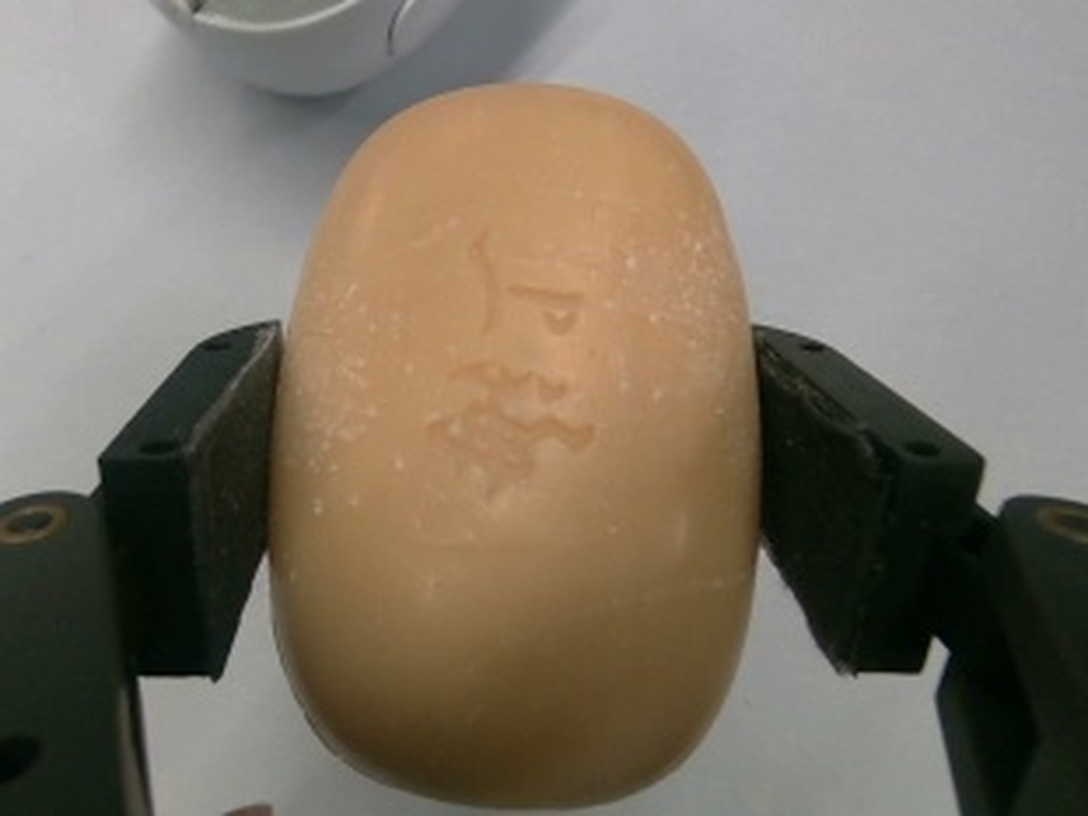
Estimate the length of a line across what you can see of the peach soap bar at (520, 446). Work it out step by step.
True size ≈ 5.8 cm
Opposite edges: (274, 446), (757, 446)
Size in the image = 757 − 274 = 483 px
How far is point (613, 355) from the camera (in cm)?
8.4
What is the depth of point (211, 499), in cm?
7.8
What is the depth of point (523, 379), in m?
0.082
